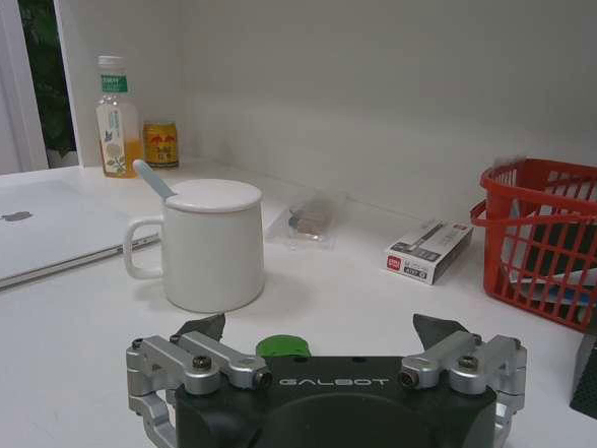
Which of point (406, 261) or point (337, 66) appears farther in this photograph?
point (337, 66)

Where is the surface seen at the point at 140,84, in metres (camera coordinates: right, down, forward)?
(-0.324, -0.286, 0.821)

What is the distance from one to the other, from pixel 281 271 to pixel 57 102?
2479 millimetres

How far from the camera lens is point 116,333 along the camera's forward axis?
1.012 ft

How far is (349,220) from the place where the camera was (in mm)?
572

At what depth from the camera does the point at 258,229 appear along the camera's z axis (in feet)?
1.14

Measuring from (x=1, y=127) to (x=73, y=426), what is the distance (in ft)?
7.28

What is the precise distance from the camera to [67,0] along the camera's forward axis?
688 mm

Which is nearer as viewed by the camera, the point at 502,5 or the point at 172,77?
the point at 502,5

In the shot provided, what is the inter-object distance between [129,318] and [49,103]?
8.142 ft

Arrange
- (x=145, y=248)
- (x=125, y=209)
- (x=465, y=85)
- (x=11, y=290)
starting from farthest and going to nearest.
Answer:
(x=125, y=209)
(x=465, y=85)
(x=145, y=248)
(x=11, y=290)

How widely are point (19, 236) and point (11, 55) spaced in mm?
1897

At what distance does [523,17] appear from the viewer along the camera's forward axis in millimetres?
448

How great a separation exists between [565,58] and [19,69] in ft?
7.28

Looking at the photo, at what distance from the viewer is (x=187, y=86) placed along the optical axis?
35.01 inches

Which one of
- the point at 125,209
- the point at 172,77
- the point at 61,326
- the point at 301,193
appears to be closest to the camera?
the point at 61,326

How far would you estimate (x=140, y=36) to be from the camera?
795 millimetres

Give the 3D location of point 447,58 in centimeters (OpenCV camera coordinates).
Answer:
(19.2, -21.4, 51.2)

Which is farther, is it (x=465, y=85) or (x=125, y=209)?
(x=125, y=209)

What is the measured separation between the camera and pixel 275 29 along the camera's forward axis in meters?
0.69

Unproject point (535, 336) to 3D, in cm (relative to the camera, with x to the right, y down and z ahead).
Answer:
(20.1, 9.6, 33.2)

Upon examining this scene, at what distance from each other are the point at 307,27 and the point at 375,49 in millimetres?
135

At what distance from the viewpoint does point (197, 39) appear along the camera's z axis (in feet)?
2.71
